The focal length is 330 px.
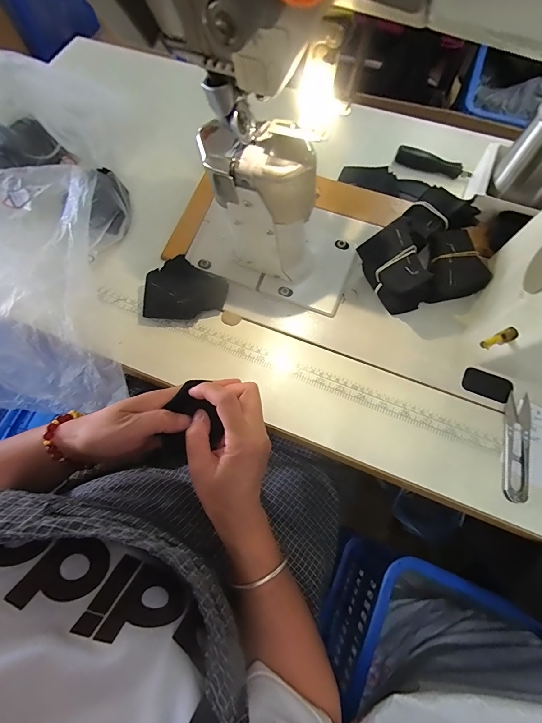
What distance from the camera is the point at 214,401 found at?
28.9 cm

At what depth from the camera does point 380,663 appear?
0.587m

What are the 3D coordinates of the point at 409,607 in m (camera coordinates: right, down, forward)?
(0.256, 0.455, 0.613)

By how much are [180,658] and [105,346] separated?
323 millimetres

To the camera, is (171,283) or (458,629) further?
(458,629)

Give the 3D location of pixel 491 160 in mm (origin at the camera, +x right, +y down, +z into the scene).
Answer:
(284, -258, 428)

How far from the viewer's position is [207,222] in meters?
0.457

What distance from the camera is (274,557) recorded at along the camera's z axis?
0.313 metres

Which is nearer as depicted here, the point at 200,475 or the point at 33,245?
the point at 200,475

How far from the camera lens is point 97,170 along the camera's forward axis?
0.428 m

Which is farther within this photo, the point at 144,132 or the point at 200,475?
the point at 144,132

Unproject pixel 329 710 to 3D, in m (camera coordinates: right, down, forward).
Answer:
(0.054, 0.322, 0.306)

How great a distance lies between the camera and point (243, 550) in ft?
0.969

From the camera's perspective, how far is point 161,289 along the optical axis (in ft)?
1.327

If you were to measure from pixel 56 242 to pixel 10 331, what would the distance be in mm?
134

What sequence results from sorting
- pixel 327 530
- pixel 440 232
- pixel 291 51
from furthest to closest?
pixel 327 530
pixel 440 232
pixel 291 51

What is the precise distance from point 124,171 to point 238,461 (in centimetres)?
46.4

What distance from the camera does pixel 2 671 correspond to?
6.81 inches

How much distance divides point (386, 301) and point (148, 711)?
1.287 feet

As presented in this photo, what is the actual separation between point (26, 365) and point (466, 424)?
0.545m

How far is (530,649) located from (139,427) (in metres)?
0.658

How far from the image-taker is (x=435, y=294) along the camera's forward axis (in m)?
0.377

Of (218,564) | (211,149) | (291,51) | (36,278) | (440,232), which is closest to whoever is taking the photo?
(291,51)
